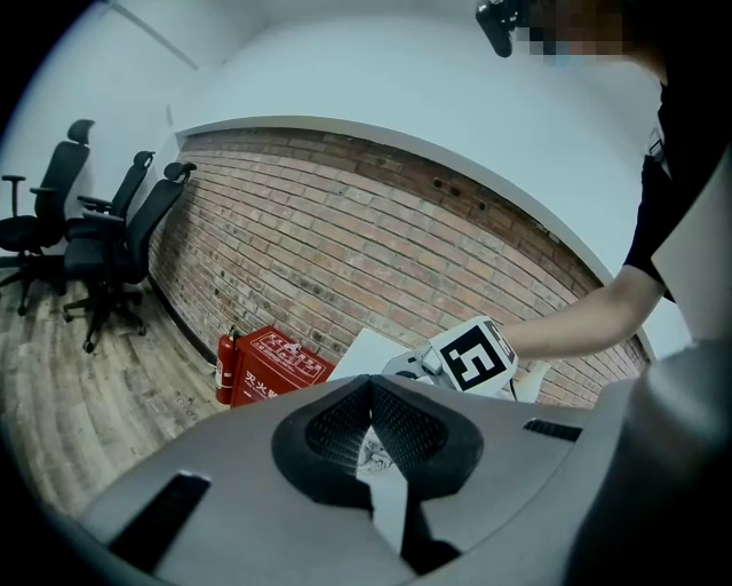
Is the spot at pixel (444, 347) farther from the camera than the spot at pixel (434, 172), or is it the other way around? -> the spot at pixel (434, 172)
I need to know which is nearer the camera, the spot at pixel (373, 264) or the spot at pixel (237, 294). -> the spot at pixel (373, 264)
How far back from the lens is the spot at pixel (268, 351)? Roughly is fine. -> about 57 cm
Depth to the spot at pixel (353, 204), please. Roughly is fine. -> about 64 cm
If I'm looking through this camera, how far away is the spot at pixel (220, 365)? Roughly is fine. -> about 64 cm
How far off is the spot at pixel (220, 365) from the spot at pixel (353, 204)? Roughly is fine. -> about 96 cm
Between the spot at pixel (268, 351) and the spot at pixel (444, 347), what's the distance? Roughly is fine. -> about 62 cm
